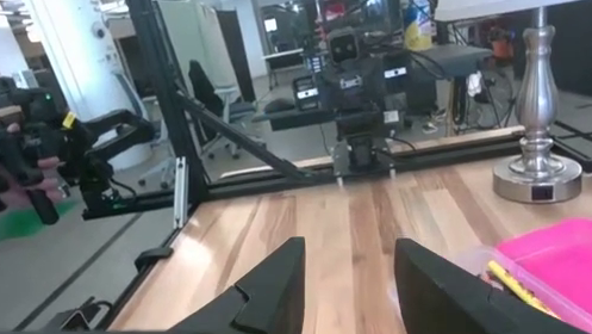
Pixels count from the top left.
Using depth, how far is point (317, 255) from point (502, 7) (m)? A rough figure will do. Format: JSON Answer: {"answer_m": 0.40}
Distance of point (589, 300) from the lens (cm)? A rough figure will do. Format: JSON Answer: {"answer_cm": 37}
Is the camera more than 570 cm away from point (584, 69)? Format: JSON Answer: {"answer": false}
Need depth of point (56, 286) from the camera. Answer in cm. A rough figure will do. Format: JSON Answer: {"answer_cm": 240}
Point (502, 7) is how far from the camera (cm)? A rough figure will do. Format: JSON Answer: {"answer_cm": 45}
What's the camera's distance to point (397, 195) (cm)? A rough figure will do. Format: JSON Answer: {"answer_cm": 69}
